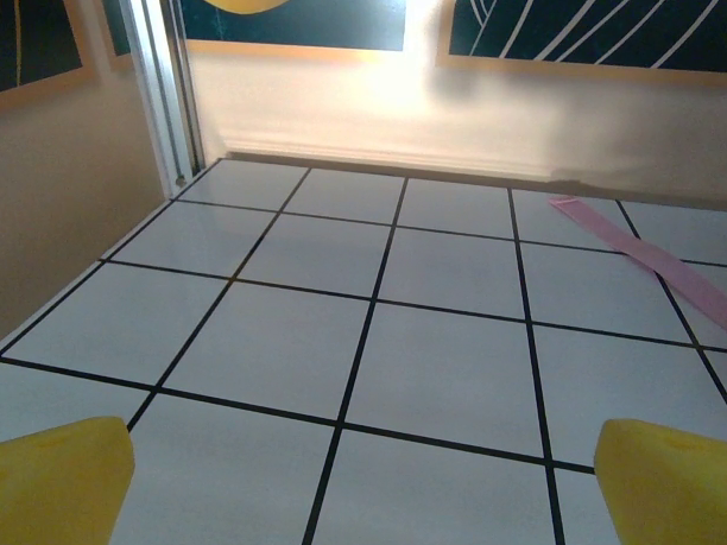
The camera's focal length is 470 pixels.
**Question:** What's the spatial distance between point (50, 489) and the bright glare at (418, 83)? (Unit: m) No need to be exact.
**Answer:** ~0.44 metres

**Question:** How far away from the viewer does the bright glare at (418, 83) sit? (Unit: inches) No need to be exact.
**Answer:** ~18 inches

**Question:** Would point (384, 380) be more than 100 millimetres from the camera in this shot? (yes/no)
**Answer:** yes

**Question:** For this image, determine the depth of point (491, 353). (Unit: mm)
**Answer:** ~276 millimetres

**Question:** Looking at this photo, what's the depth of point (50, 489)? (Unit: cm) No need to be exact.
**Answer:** ~7 centimetres

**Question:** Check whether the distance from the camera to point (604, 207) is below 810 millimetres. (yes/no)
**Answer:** yes

